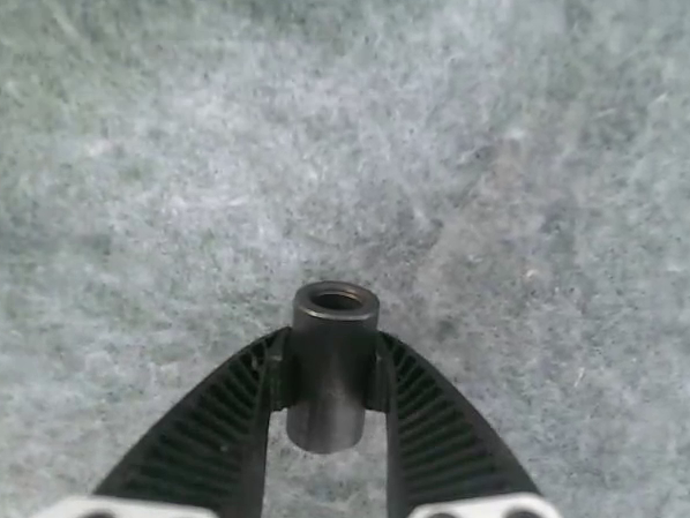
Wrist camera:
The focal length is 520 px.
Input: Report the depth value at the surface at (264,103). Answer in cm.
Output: 12.4 cm.
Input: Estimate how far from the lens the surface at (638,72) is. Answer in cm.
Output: 12.3 cm.
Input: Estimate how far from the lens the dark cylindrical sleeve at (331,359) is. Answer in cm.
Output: 11.2 cm.
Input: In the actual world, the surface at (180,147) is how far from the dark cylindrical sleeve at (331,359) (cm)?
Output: 6.2 cm.
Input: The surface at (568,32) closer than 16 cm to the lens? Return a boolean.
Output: True
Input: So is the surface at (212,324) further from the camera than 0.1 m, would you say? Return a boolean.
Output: True
